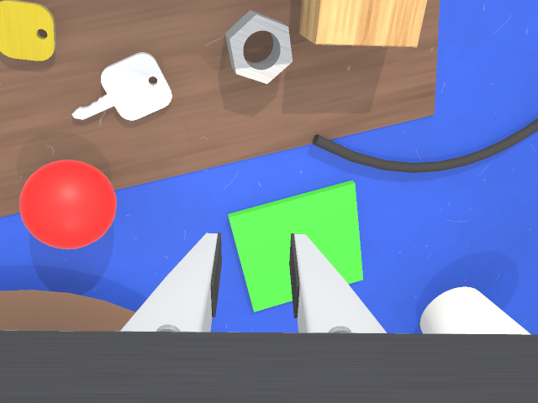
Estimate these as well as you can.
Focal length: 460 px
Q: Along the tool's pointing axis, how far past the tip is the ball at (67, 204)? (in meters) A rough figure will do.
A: Roughly 0.05 m.
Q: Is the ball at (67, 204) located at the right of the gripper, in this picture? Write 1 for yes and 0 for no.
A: 0
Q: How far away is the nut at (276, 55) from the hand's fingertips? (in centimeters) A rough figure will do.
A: Roughly 10 cm.
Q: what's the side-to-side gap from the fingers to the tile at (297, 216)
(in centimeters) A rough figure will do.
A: 2 cm to the right.
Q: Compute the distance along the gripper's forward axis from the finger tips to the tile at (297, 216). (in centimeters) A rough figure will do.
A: Roughly 10 cm.
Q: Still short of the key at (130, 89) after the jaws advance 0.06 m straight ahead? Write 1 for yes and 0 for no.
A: 1
